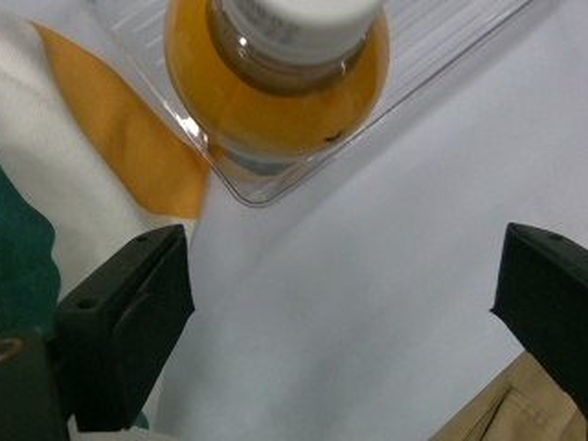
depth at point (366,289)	24.4cm.
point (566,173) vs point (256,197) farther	Point (566,173).
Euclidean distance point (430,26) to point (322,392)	23.5cm.
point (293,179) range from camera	23.3cm.
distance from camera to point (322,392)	24.2cm.
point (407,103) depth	24.2cm.
